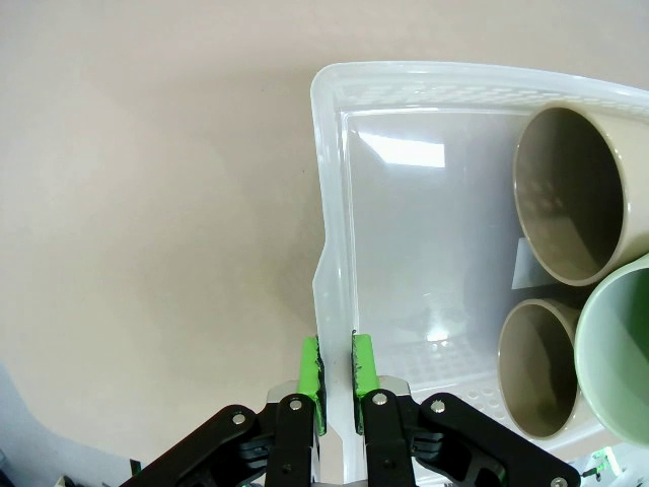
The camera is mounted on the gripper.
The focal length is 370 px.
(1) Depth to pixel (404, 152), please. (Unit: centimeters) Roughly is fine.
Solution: Maybe 19 cm.
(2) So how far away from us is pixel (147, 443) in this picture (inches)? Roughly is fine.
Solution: It's 13 in away.
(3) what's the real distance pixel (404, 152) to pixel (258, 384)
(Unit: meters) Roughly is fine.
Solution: Around 0.20 m.
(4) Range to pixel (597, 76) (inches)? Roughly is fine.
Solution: I'd estimate 7 in.
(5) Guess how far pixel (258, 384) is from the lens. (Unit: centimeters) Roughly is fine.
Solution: About 28 cm from the camera.
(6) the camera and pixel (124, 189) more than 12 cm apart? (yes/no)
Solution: Yes
